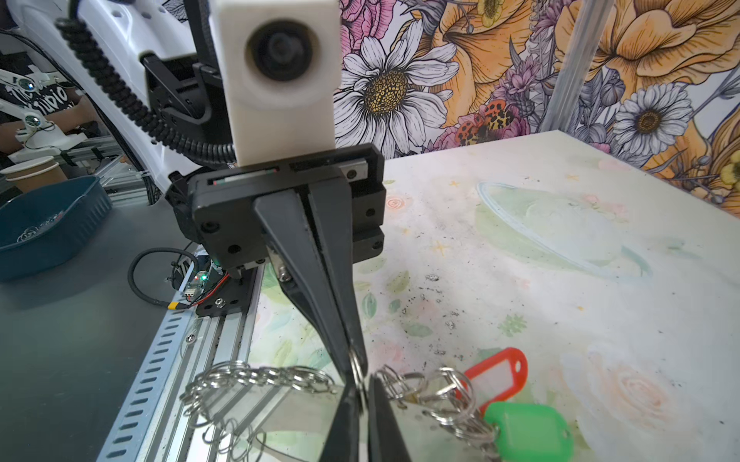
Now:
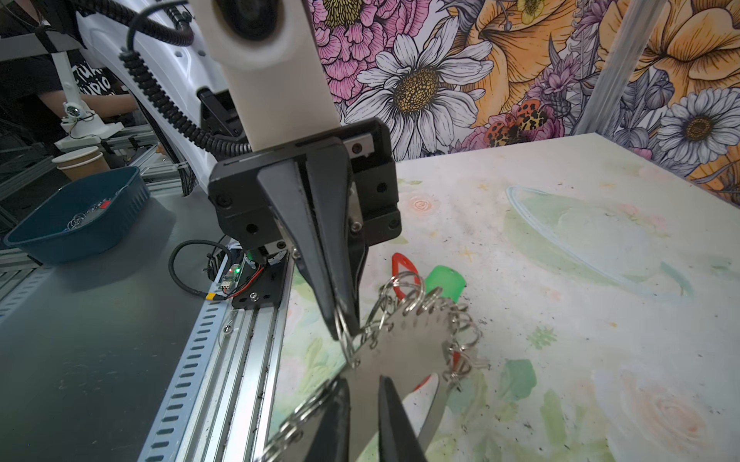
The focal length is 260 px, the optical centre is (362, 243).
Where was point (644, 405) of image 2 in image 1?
[611, 384]
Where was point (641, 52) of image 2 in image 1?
[594, 53]
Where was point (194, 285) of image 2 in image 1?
[156, 295]
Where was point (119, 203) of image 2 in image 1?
[76, 214]
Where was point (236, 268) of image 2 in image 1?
[202, 275]
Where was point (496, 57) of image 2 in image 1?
[461, 59]
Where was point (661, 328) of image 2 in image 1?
[624, 308]
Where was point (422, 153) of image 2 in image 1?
[396, 154]
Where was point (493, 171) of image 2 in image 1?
[464, 169]
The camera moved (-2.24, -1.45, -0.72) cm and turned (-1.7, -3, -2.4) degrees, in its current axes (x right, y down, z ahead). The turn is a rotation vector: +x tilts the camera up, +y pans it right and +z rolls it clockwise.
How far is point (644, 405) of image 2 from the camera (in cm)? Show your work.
Match in image 1: (611, 384)
Lens distortion: small, but non-square pixels can throw off triangulation
Estimated depth ≈ 24.5 cm
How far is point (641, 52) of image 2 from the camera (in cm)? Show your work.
Match in image 1: (594, 53)
Lens distortion: small, but non-square pixels can throw off triangulation
Estimated depth ≈ 54.7 cm
